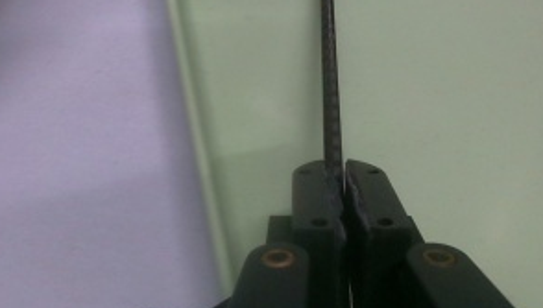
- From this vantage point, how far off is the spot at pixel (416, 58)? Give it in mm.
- Close to 158 millimeters.
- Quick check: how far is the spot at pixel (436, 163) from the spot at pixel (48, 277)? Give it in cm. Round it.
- 12 centimeters or so.
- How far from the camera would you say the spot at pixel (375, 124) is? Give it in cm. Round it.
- It's roughly 14 centimeters from the lens.
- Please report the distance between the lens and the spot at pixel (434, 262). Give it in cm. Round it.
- 7 centimeters, roughly.
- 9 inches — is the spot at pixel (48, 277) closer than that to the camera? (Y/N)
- Y.
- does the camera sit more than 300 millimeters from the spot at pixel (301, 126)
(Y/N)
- N.
